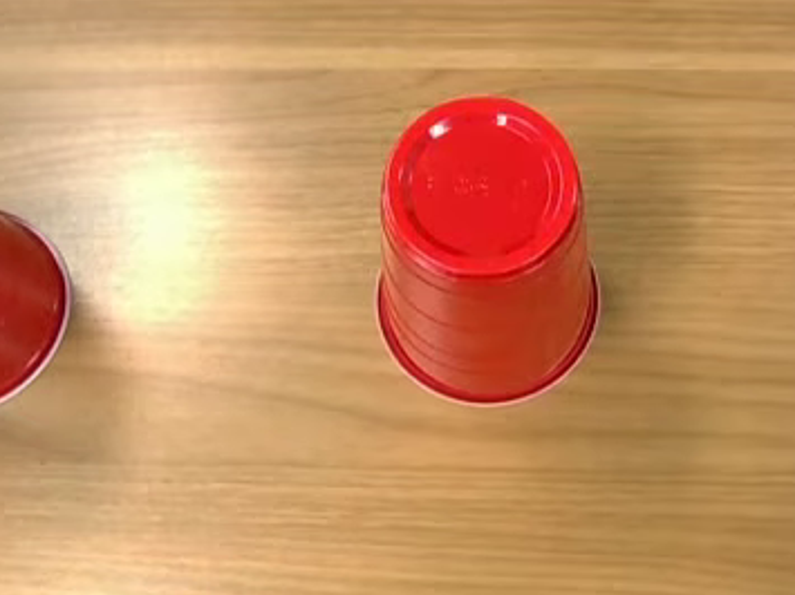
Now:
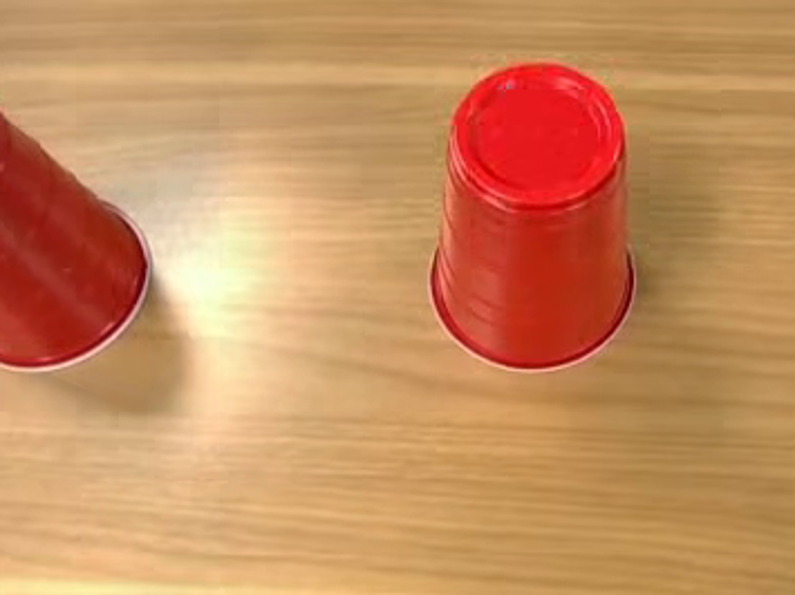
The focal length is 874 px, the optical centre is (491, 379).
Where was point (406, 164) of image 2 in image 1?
[347, 165]
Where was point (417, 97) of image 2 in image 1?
[360, 83]
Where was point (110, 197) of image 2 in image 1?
[18, 212]
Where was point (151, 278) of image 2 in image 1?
[72, 303]
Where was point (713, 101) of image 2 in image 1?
[687, 84]
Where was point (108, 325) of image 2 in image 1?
[31, 358]
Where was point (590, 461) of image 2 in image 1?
[551, 503]
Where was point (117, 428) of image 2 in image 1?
[46, 477]
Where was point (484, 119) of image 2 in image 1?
[422, 171]
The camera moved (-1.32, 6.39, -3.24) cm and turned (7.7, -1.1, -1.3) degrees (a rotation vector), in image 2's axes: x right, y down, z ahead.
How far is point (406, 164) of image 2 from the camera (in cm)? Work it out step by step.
In image 1: (347, 165)
Lens distortion: small
Without the rotation = (347, 165) rotated by (-7.7, 1.1, 1.3) degrees = (371, 284)
Disparity in y = 284 - 164 = 120 px
Pixels from centre = 284 - 379 = -95 px
Depth = (focal length × move down - pixels from centre × move ahead) / disparity = (874 × 6.39 - (-95) × (-3.24)) / 120 = (5584.86 - 307.8) / 120 = 5277.06 / 120 = 44.0 cm
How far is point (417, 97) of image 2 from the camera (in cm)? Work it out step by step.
In image 1: (360, 83)
Lens distortion: small
Without the rotation = (360, 83) rotated by (-7.7, 1.1, 1.3) degrees = (387, 207)
Disparity in y = 207 - 97 = 110 px
Pixels from centre = 207 - 379 = -172 px
Depth = (focal length × move down - pixels from centre × move ahead) / disparity = (874 × 6.39 - (-172) × (-3.24)) / 110 = (5584.86 - 557.28) / 110 = 5027.58 / 110 = 45.7 cm
